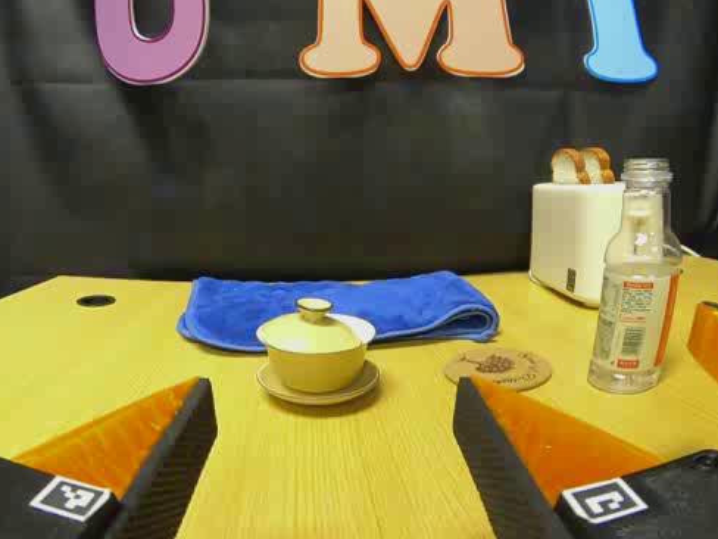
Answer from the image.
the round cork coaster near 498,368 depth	387 millimeters
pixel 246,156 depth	648 millimeters
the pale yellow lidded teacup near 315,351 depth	317 millimeters
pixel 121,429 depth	109 millimeters
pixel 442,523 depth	204 millimeters
